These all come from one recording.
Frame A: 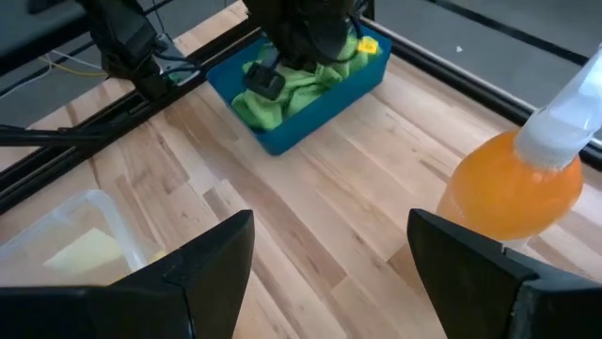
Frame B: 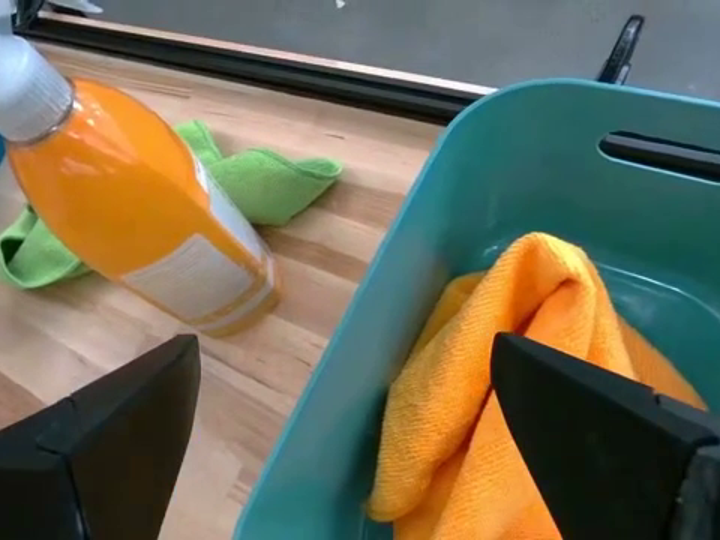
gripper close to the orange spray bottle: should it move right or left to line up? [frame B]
left

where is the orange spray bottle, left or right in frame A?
right

